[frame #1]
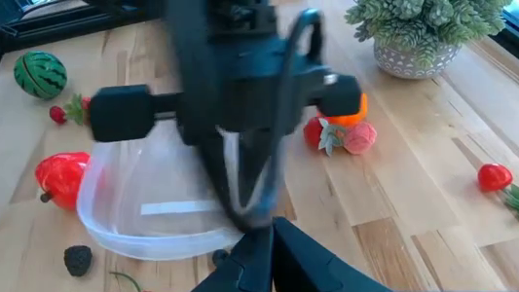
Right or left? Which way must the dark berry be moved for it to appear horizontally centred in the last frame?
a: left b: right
b
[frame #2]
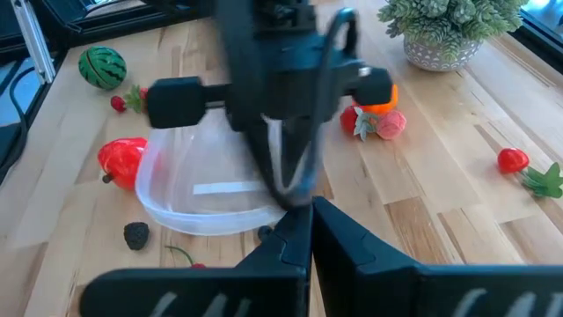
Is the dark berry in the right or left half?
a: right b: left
b
